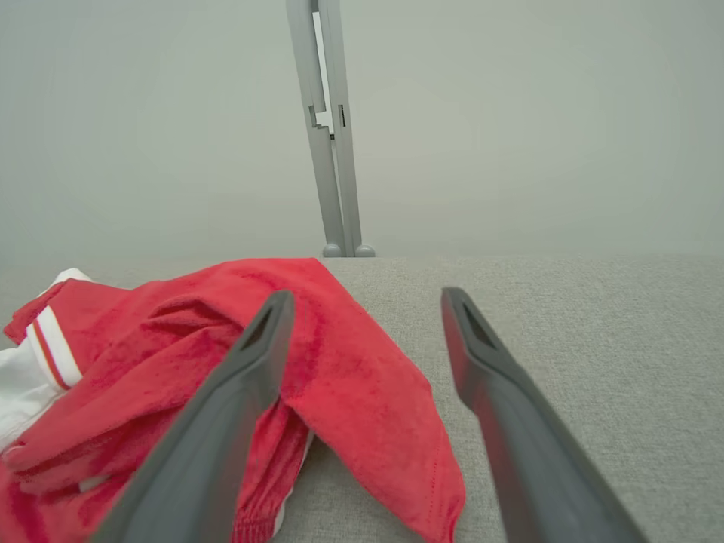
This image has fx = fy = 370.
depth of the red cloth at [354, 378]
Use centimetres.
19.1 cm.
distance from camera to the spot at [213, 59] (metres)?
0.615 m.
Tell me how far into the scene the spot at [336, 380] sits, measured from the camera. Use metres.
0.192 m.
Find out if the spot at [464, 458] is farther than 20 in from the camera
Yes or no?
No.
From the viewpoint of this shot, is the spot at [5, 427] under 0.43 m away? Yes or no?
Yes.
